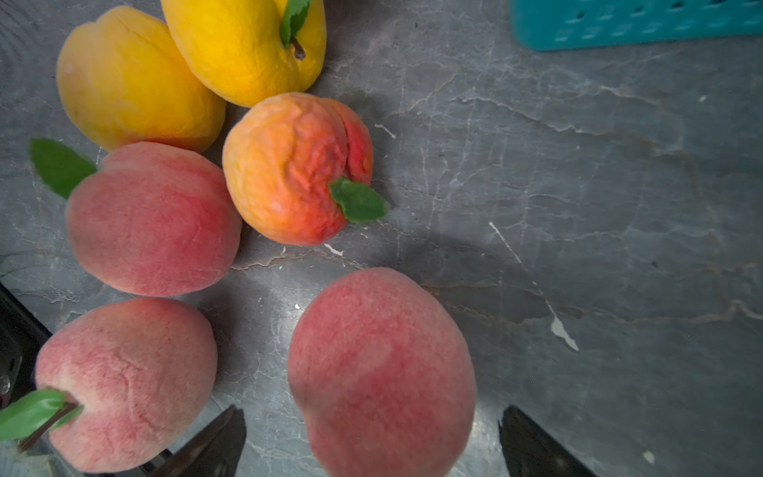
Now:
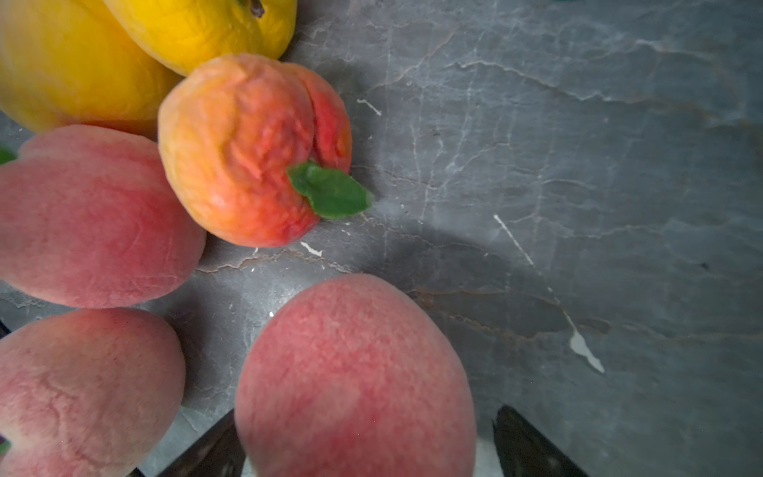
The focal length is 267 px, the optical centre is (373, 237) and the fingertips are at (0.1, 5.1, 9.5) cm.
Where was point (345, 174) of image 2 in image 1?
[368, 187]
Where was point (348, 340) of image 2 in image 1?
[381, 311]
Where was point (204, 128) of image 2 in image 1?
[269, 151]
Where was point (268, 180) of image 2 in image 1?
[314, 191]
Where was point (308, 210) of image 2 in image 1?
[341, 215]
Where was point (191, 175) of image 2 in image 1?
[256, 186]
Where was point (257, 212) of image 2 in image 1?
[305, 216]
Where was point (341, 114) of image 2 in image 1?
[367, 139]
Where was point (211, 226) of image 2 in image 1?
[265, 226]
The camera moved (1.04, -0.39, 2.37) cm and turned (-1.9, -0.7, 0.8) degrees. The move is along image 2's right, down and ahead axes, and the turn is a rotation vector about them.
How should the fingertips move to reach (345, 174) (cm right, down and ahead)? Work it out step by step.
Match in image 1: (368, 187)
Lens distortion: small
With the camera's turn undone = (368, 187) rotated by (1.9, 0.7, -0.8) degrees = (370, 178)
Disparity in x = 370 - 345 = 25 px
Pixels from centre = 370 - 373 = -3 px
Depth = (focal length * move right - pixels from centre * move ahead) / disparity = (267 * 1.04 - (-3) * 2.37) / 25 = (277.68 - (-7.11)) / 25 = 284.79 / 25 = 11.4 cm
Right of the camera ≈ -1.2 cm
Down from the camera ≈ -2.5 cm
From the fingertips = (right, down, depth) - fingertips = (-1.2, -2.5, 11.4) - (0.1, 5.1, 9.5) = (-1.3, -7.6, 1.9) cm
Would closing now pinch that exact spot? no
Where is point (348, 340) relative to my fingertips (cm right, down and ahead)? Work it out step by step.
Match in image 1: (381, 311)
Lens distortion: small
With the camera's turn undone = (381, 311) rotated by (1.9, 0.7, -0.8) degrees = (385, 301)
Disparity in y = 301 - 340 = -39 px
Pixels from centre = 301 - 237 = 64 px
Depth = (focal length * move down - pixels from centre * move ahead) / disparity = (267 * (-0.39) - 64 * 2.37) / (-39) = (-104.13 - 151.68) / (-39) = -255.81 / (-39) = 6.6 cm
Right of the camera = (x - centre x) * depth / focal length = (348 - 373) * 6.6 / 267 = -0.6 cm
Down from the camera = (y - centre y) * depth / focal length = (340 - 237) * 6.6 / 267 = 2.5 cm
From the fingertips = (right, down, depth) - fingertips = (-0.6, 2.5, 6.6) - (0.1, 5.1, 9.5) = (-0.7, -2.6, -2.9) cm
Would closing now pinch that exact spot? no
